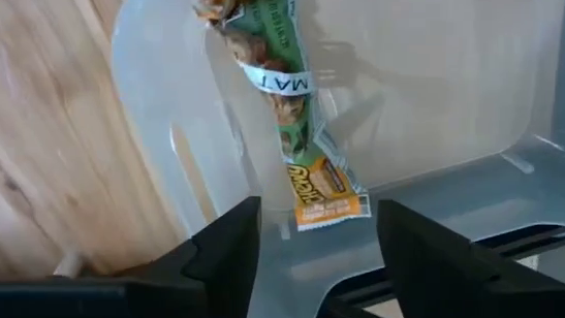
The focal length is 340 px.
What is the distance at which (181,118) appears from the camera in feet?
0.551

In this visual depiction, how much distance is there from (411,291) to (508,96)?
0.163m

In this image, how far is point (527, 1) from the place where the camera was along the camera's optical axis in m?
0.166

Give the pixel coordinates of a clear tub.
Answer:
(448, 62)

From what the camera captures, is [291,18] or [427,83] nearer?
[291,18]

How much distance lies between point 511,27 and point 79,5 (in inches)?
8.25

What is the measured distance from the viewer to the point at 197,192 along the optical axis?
0.186 m

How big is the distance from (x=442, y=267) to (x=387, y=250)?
2.8 centimetres

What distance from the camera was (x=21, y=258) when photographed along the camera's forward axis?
0.610 ft

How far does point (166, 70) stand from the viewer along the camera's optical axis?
0.157 m

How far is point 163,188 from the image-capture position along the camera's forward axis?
0.180m

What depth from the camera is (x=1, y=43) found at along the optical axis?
143mm

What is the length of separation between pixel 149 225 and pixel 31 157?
0.065 m

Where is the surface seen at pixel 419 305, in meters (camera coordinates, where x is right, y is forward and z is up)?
(0.033, 0.078, -0.035)

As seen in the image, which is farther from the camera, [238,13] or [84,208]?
[84,208]

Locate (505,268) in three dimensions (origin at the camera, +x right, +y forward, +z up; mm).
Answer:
(42, 61, -21)

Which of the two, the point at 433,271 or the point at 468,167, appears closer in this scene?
the point at 433,271

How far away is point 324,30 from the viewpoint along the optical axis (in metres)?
0.161
